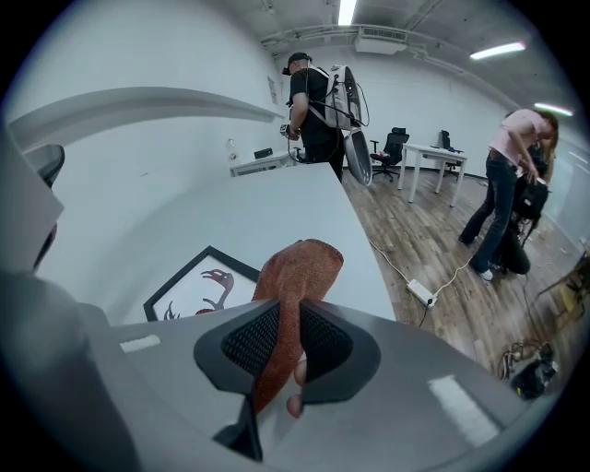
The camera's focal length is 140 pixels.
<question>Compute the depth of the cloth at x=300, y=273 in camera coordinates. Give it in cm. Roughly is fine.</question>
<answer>About 11 centimetres</answer>
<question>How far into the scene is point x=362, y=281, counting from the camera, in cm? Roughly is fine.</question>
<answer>About 14 centimetres</answer>
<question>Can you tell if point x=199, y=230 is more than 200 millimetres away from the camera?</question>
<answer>Yes</answer>
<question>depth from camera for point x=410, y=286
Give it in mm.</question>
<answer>About 712 millimetres</answer>
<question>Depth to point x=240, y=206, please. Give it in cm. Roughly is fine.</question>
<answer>About 35 centimetres</answer>
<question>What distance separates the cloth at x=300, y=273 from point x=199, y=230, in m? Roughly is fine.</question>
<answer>About 0.29 metres</answer>
